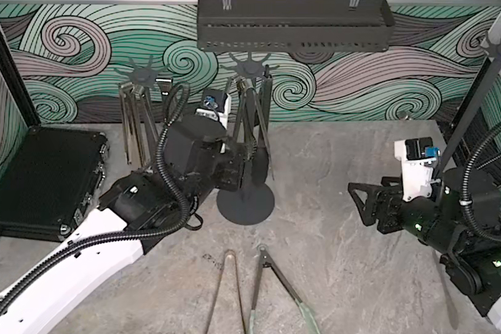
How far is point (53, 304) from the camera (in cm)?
43.6
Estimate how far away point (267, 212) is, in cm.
105.4
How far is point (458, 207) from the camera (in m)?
0.559
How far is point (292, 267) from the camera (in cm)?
96.4
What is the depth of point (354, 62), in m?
1.140
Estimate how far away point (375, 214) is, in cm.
67.9
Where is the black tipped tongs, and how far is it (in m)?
(261, 157), 0.865 m
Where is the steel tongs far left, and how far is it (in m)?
(132, 93), 0.733 m
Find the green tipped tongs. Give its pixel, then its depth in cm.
(264, 258), 96.0 cm
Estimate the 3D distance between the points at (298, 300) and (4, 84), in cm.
88.3
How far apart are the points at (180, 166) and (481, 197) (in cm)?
36.0
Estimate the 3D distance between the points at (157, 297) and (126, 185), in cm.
47.8
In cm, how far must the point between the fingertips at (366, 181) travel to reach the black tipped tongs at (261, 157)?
20.4
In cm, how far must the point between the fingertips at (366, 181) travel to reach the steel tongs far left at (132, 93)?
41.9
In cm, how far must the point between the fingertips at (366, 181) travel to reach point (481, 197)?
23.6
